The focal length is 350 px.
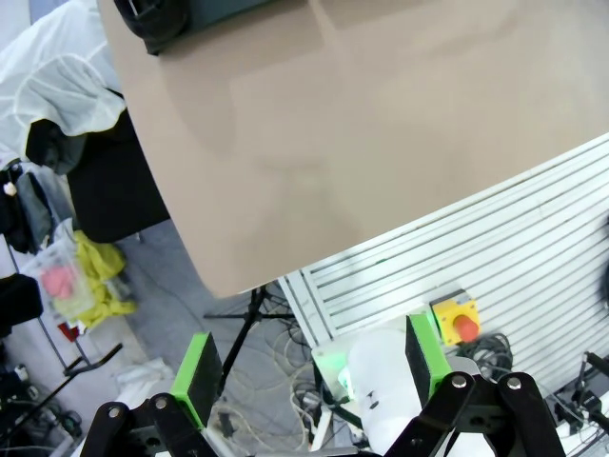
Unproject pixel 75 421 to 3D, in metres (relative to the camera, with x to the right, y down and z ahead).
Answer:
(-1.551, 1.244, 1.675)

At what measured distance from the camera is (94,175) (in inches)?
37.40

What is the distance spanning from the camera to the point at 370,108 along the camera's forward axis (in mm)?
431

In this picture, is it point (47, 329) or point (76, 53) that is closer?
point (76, 53)

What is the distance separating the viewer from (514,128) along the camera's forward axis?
0.427 m

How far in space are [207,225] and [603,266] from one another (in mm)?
853

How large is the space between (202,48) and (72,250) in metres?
1.233

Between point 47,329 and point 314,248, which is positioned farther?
point 47,329

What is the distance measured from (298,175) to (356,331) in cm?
33.9

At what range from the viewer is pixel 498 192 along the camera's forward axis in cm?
58.2

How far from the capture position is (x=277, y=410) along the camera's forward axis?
5.143 feet

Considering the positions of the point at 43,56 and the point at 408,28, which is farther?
the point at 43,56

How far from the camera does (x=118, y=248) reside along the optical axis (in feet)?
4.636

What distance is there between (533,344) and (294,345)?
1053 mm

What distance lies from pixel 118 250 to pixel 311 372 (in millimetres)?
1037

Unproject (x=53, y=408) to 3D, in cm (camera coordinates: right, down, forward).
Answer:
(-174.6, 119.6, 167.4)

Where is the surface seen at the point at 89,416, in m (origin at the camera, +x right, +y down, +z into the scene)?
(-1.393, 1.160, 1.663)

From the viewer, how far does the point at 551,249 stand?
59.9cm

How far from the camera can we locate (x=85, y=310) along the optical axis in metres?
1.279

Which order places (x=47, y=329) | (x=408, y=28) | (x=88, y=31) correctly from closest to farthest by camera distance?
(x=408, y=28) < (x=88, y=31) < (x=47, y=329)

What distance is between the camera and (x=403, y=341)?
59.2cm

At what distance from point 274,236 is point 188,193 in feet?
0.440

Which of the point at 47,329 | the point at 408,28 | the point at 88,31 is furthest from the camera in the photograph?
the point at 47,329
